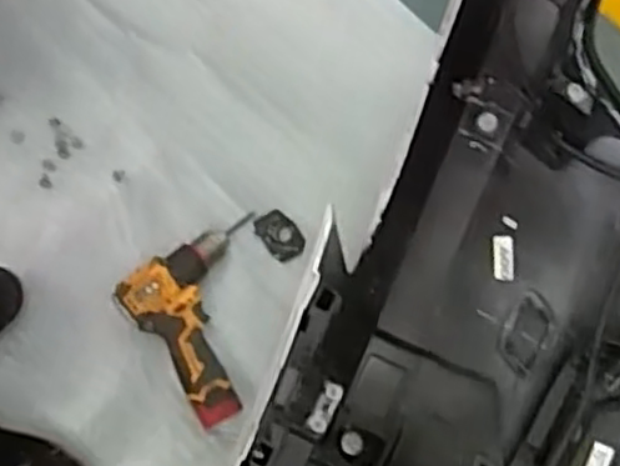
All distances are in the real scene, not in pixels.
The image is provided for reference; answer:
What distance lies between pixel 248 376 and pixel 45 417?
0.242m

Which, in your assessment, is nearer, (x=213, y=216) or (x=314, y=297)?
(x=314, y=297)

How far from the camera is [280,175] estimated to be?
1.078 meters

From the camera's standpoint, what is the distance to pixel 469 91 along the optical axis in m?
0.898

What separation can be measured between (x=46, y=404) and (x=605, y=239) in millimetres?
665

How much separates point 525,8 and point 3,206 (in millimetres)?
673

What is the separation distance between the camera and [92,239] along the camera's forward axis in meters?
1.067

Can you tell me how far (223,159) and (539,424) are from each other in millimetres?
492

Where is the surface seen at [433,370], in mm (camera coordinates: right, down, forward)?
(140, 156, 971)

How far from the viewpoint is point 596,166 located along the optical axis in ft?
2.903

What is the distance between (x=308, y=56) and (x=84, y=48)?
29.3 centimetres

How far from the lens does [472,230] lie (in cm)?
96.0

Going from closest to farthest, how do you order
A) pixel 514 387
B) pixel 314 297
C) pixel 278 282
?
pixel 314 297
pixel 514 387
pixel 278 282

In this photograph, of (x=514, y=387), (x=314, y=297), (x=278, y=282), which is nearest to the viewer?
(x=314, y=297)

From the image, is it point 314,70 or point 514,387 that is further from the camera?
point 314,70

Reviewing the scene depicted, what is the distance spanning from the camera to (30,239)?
107.2 cm

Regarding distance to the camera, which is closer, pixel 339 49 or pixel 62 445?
pixel 62 445

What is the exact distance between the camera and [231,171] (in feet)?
3.537

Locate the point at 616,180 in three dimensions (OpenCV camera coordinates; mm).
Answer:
(319, -54, 886)

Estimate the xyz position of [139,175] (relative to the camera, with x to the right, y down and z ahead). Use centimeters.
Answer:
(-21.5, -7.2, 107.6)

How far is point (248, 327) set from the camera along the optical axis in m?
1.036

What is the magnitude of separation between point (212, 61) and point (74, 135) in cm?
20.1

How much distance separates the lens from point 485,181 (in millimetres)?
942
